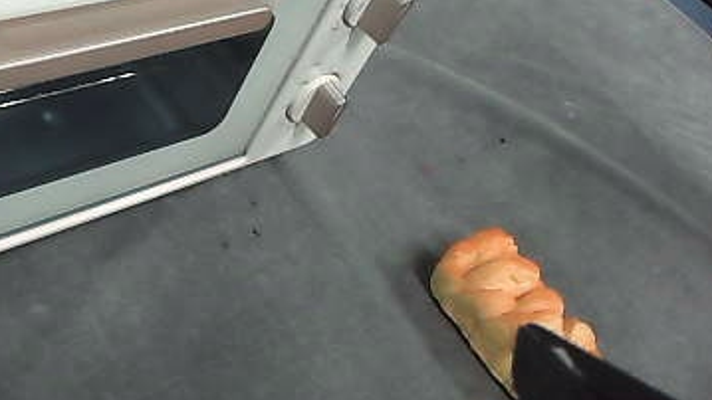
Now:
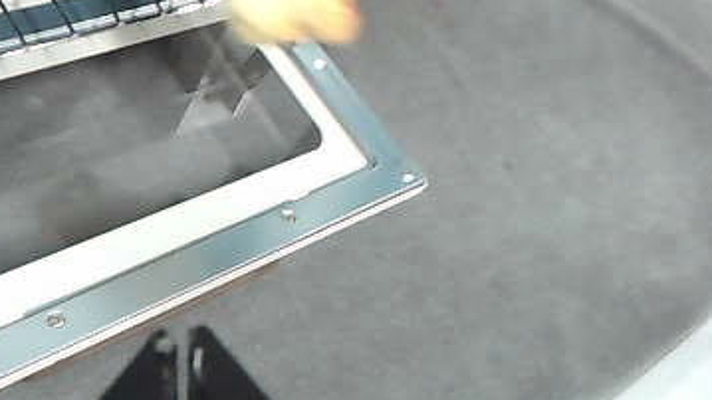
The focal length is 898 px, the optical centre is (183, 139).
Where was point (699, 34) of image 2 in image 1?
[679, 184]
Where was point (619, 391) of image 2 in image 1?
out of view
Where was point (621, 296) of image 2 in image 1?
out of view
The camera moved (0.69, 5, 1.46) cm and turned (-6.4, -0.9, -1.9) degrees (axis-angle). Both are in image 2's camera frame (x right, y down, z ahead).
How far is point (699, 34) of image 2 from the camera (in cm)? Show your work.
Match in image 1: (679, 184)
Lens distortion: small
Without the rotation = (679, 184) rotated by (6.4, 0.9, 1.9) degrees = (697, 100)
Shift in y = 100 - 34 = 66 px
Pixels from centre = 100 - 139 = -39 px
Depth = (focal length * move down - pixels from centre * move ahead) / shift = (898 * 5 - (-39) * 1.46) / 66 = (4490 - (-56.94)) / 66 = 4546.94 / 66 = 68.9 cm
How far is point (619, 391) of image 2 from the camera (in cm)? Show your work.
Match in image 1: out of view, so can't triangulate
Depth by eye ~ 46.5 cm
